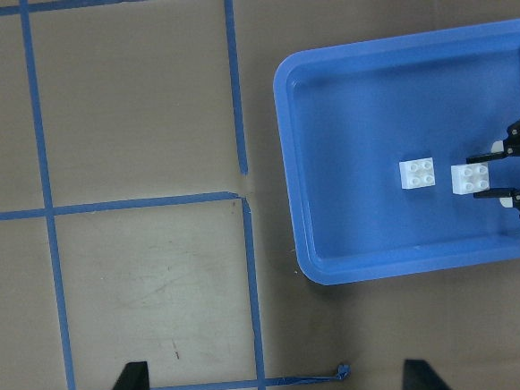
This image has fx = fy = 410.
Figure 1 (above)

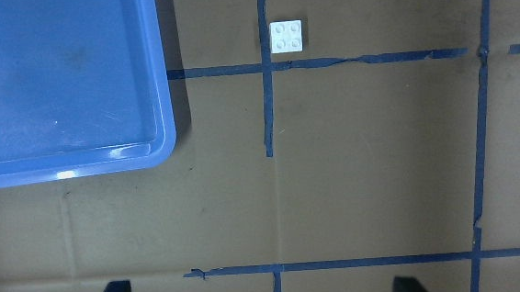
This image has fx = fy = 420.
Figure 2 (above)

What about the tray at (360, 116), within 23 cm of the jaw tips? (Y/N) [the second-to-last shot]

N

